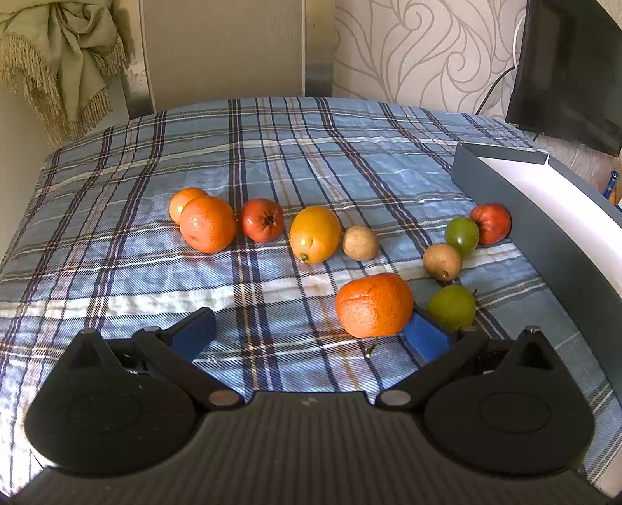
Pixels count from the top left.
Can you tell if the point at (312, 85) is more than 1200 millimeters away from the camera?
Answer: nope
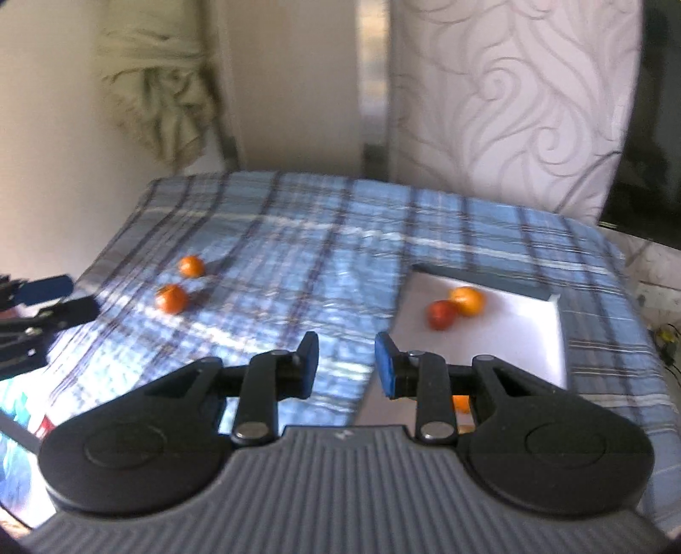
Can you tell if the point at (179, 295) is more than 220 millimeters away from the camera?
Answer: yep
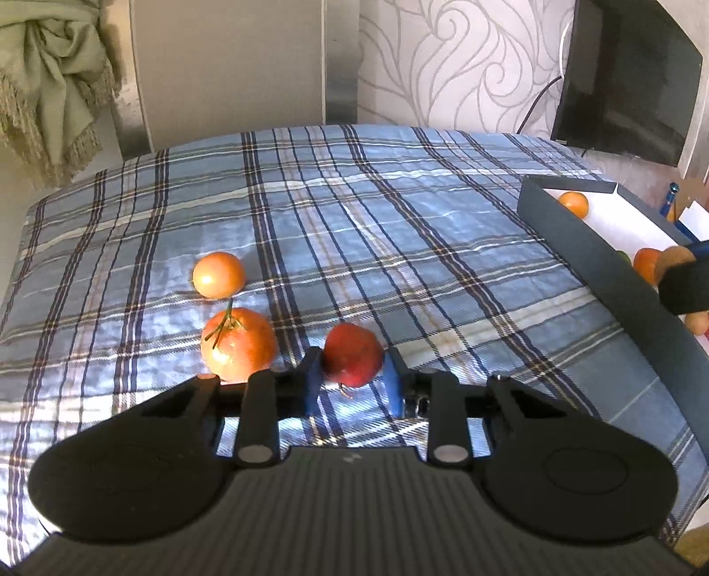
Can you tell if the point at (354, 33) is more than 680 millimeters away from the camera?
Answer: nope
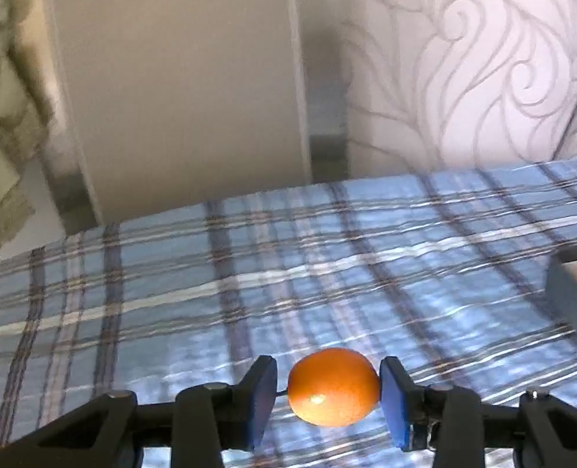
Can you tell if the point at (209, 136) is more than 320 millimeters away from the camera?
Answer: yep
